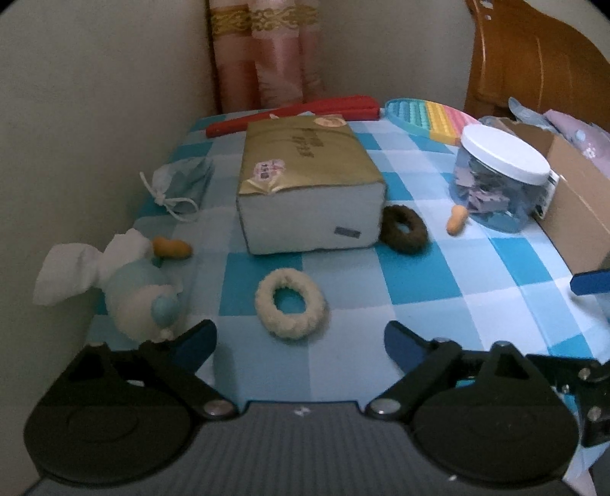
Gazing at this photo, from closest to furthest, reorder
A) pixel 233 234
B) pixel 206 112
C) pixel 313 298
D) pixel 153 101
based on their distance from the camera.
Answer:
pixel 313 298, pixel 233 234, pixel 153 101, pixel 206 112

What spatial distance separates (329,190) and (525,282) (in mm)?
173

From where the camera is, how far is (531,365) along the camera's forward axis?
2.47 inches

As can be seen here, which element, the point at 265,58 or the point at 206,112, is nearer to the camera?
the point at 265,58

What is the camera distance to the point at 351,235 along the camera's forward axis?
19.4cm

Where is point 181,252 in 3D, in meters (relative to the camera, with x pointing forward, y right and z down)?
(0.199, -0.090, -0.002)

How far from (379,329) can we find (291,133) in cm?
15.9

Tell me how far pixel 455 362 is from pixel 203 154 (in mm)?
343

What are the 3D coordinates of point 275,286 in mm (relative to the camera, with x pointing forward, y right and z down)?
(171, -17, 19)

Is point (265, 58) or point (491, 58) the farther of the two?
point (491, 58)

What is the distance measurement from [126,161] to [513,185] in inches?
13.83

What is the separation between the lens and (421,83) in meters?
0.944

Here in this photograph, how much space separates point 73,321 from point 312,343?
164 mm

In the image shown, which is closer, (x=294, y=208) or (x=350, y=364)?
(x=350, y=364)

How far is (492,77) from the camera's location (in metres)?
0.738

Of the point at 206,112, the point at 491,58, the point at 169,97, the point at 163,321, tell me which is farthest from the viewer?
the point at 491,58

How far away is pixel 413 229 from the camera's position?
204 mm

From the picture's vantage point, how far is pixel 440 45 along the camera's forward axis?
2.650 ft

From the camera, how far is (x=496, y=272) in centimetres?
18.3

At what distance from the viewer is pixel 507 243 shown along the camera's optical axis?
0.206 metres

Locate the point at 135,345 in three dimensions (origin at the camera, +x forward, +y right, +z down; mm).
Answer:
(150, -105, 57)

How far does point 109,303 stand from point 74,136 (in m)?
0.129

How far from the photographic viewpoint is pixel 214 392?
2.53 inches
